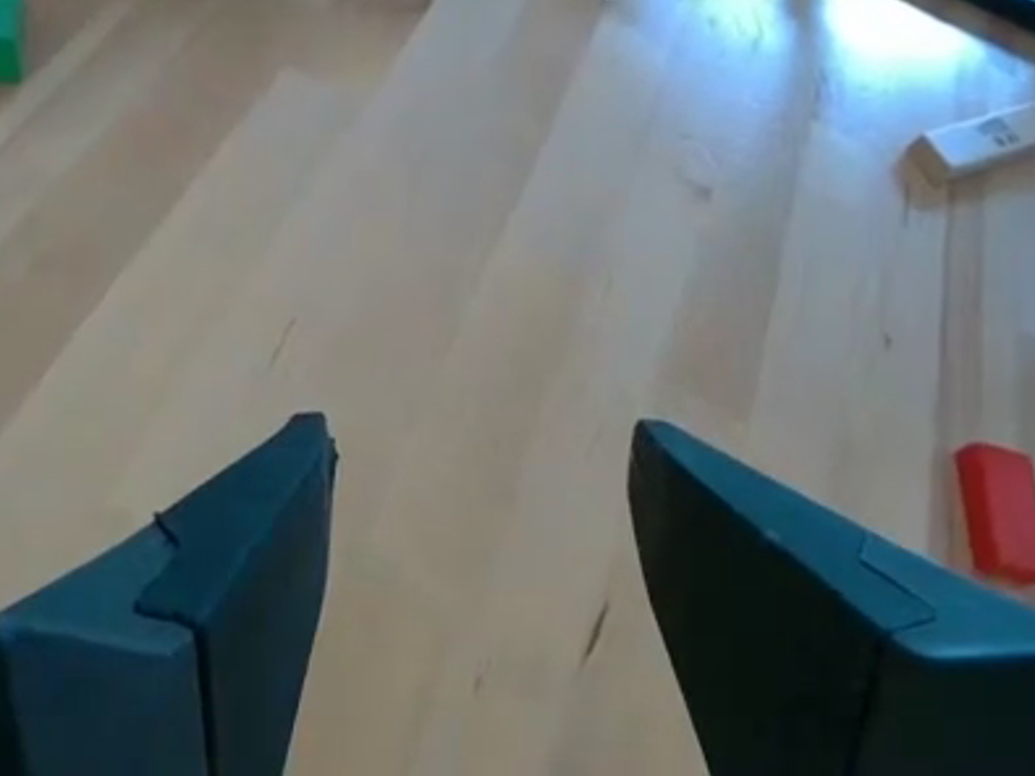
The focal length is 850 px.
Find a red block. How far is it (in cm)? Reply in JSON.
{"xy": [1012, 551], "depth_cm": 38.3}
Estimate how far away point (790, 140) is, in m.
0.517
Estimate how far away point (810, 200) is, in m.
0.493
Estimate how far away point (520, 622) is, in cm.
32.8
